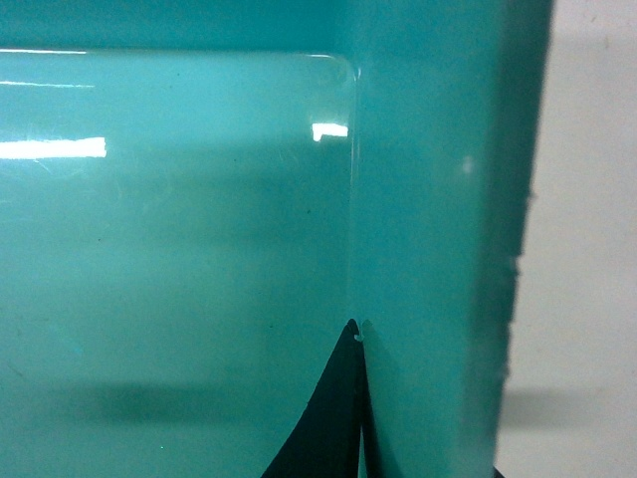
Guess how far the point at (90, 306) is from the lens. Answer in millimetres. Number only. 131
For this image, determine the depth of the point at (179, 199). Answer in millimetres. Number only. 124
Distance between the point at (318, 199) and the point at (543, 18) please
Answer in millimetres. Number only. 84
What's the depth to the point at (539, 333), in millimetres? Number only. 132
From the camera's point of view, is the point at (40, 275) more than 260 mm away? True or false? False
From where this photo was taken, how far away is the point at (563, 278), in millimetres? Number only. 130
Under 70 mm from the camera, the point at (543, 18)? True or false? False
